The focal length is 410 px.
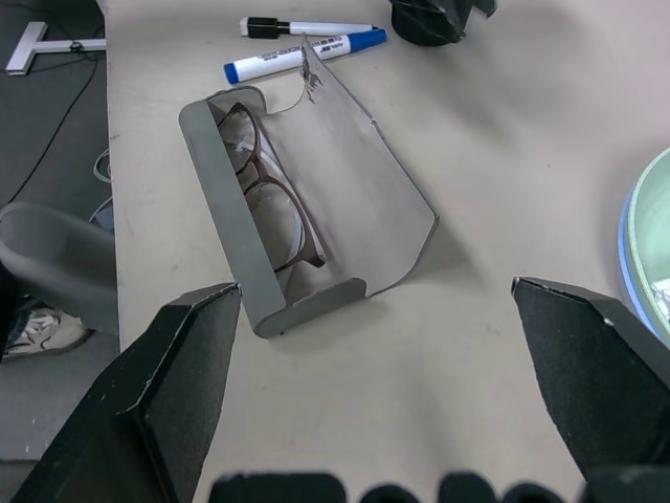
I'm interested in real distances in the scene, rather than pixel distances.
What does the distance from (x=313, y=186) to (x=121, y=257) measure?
10.4cm

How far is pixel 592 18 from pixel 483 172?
19.0 cm

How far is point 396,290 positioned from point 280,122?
0.413 ft

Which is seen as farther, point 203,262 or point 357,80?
point 357,80

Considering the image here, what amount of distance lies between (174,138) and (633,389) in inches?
10.05

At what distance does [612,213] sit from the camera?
0.221 metres

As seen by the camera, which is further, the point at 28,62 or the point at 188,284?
the point at 28,62

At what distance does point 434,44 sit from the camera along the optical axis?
29.1 centimetres

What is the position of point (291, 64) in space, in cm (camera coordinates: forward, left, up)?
(28.0, 2.6, 12.8)

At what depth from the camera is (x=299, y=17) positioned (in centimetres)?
32.1

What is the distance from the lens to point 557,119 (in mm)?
258

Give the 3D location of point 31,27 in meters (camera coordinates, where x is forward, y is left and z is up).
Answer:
(1.270, 0.925, 0.698)

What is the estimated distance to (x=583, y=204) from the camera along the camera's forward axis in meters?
0.224

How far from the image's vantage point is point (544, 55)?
0.952 ft

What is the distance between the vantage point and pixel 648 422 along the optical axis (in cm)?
6.1

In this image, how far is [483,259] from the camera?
21.0 centimetres

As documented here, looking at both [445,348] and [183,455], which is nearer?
[183,455]
